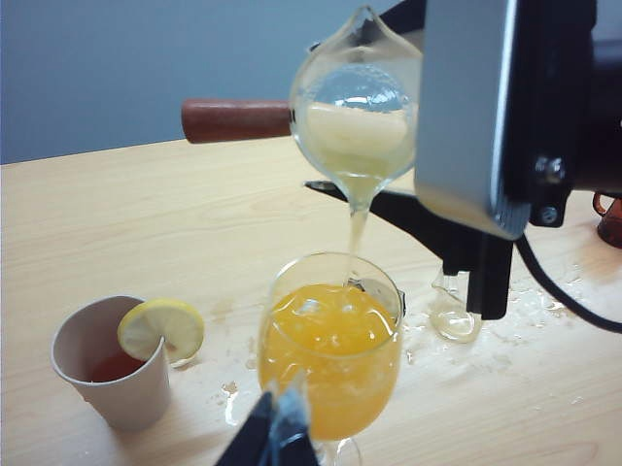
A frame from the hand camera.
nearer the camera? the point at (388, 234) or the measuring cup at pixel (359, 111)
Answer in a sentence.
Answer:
Of the point at (388, 234) and the measuring cup at pixel (359, 111), nearest the camera position is the measuring cup at pixel (359, 111).
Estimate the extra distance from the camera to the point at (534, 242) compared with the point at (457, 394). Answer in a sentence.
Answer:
The depth of the point at (534, 242) exceeds that of the point at (457, 394) by 0.155 metres.
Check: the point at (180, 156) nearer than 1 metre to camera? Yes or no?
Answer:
yes
